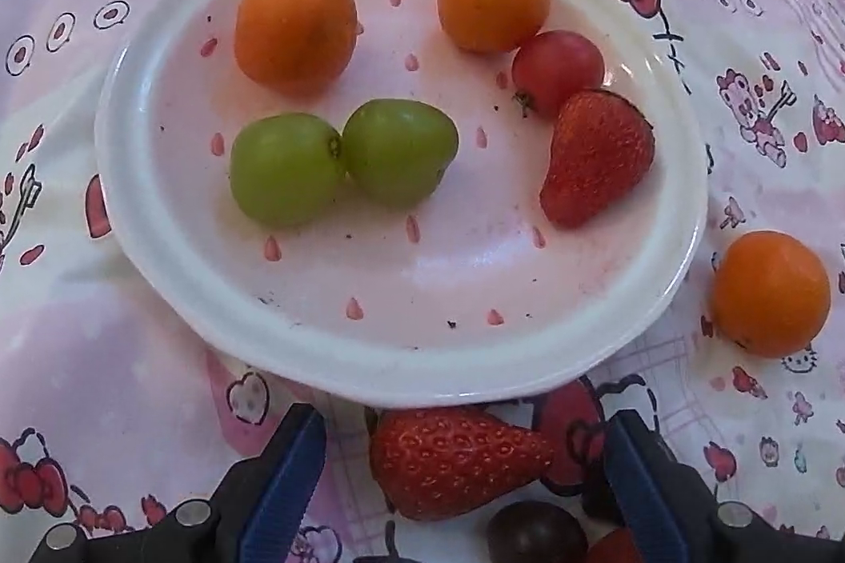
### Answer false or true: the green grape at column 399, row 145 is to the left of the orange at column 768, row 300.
true

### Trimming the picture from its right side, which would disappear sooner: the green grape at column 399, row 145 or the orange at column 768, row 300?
the orange

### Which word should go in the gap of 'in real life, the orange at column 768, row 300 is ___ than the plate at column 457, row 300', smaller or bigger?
smaller

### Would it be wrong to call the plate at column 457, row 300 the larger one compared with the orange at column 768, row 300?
no

